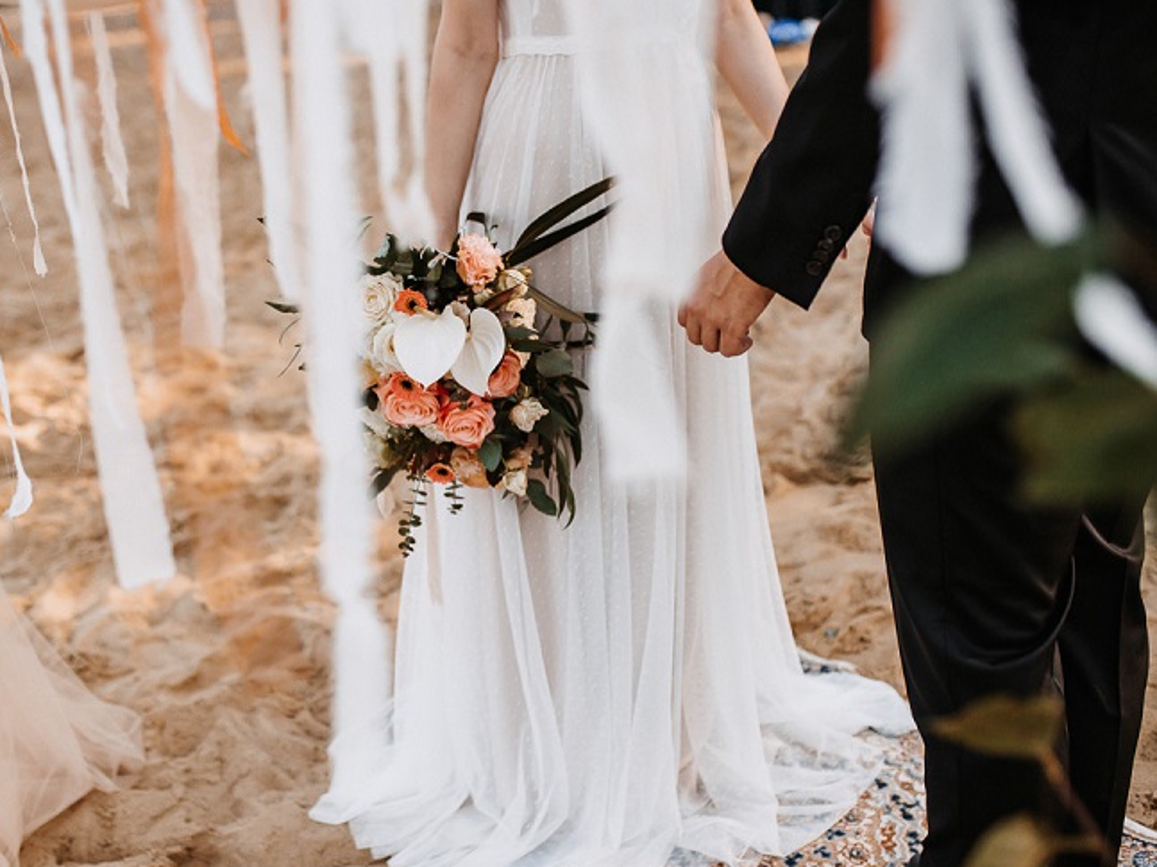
Need depth of the tulle skirt from the camera.
A. 241cm
B. 508cm
-> A. 241cm
Checking: how far is the bridal bouquet from my camera right now?
A. 117cm
B. 414cm
C. 220cm
-> C. 220cm
Quick check: how far is the bridal bouquet at 472,367 from the tulle skirt at 603,628?
A. 25cm
B. 16cm
C. 68cm
D. 42cm
-> D. 42cm
how far away is pixel 703,322 from the camera in this shot
A. 209cm
B. 115cm
-> A. 209cm
Tell me how far it is between pixel 896,765 and pixel 194,129.
A. 90cm
B. 127cm
-> B. 127cm
I want to know how far pixel 194,129 is from the camera.
A. 236cm
B. 495cm
-> A. 236cm
